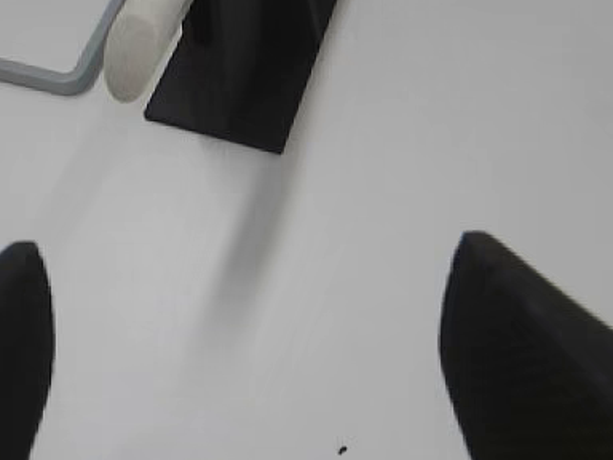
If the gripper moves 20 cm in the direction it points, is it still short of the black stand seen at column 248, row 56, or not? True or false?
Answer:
true
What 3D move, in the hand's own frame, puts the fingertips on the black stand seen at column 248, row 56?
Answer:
0.4 cm to the right / 5.6 cm down / 28.5 cm forward
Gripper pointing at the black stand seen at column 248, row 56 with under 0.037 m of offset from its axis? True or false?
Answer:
false
